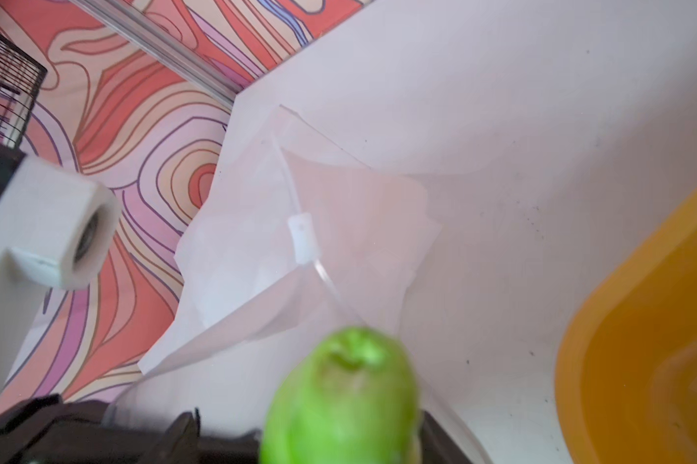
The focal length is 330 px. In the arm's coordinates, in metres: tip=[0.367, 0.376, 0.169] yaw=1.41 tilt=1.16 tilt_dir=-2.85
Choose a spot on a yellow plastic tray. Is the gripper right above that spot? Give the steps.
Yellow plastic tray: pixel (675, 368)
Going straight down, the gripper lands at: (498, 435)
Gap right in the picture ≈ 0.082 m
Gap up in the picture ≈ 0.024 m
Picture right, in the arm's axes = (cos(yaw), sin(yaw)) = (cos(1.41), sin(1.41)) = (0.160, 0.987)
Picture up, in the arm's axes = (-sin(yaw), cos(yaw)) = (-0.987, 0.160)
Move = gap right × picture right + gap up × picture up = 0.082 × (0.160, 0.987) + 0.024 × (-0.987, 0.160) = (-0.011, 0.085) m
Goal = tip + move = (0.367, 0.376) + (-0.011, 0.085) = (0.356, 0.461) m
Length of the move = √((-0.011)² + 0.085²) = 0.086 m
Lined up (within 0.02 m)? 0.086 ≥ 0.02, so no
